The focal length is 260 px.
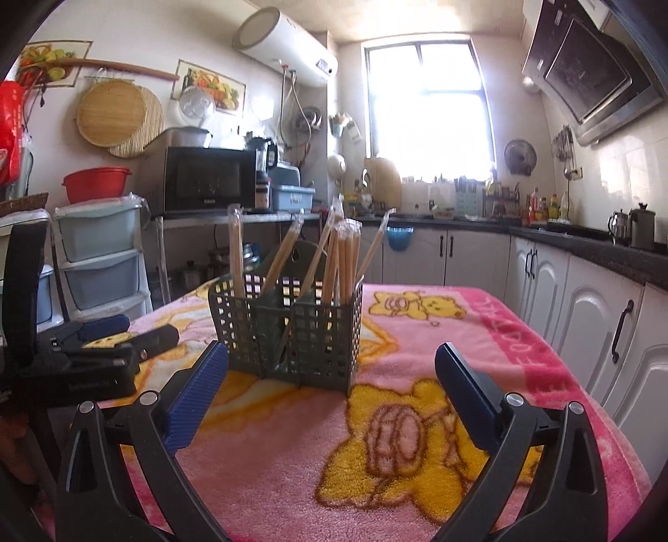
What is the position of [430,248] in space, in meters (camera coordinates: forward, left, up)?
(1.480, -0.602, 0.157)

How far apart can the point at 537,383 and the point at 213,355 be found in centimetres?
34.2

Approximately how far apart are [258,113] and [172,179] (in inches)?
44.43

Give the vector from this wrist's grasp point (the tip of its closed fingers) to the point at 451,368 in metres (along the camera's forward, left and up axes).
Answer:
(-0.039, -0.047, -0.001)

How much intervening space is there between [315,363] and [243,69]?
6.408 feet

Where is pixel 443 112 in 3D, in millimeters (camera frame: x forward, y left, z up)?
(1793, -996, 1448)

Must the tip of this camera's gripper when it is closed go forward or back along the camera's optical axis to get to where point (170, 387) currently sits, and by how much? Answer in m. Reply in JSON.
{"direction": "back", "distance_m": 0.060}

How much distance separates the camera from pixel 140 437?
0.043 meters

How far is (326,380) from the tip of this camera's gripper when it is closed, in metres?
0.164

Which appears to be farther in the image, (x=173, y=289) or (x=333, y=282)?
(x=173, y=289)

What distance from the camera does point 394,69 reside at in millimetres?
1883

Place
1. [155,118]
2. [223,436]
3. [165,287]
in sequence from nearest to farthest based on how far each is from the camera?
1. [223,436]
2. [165,287]
3. [155,118]

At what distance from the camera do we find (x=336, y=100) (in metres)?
1.948

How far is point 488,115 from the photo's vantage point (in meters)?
1.602

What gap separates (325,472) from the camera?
0.159 m

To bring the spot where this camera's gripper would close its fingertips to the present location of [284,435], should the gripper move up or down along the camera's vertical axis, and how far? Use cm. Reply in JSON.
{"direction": "down", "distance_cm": 11.3}

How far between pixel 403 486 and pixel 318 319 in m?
0.177

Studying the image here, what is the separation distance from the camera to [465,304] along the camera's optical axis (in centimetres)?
51.8

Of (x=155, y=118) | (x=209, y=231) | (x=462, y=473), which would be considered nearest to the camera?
(x=462, y=473)

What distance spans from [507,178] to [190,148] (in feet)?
6.876

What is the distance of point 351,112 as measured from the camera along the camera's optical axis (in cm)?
204.0

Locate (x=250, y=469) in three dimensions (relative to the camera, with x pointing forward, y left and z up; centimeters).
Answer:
(15.7, 6.6, -16.0)

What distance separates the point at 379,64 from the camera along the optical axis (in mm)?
1934

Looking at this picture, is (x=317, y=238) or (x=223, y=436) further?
(x=317, y=238)

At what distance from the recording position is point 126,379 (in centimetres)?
9.2

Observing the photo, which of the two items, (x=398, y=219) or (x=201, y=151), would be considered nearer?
(x=201, y=151)

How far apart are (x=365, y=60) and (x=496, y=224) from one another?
2.099 meters
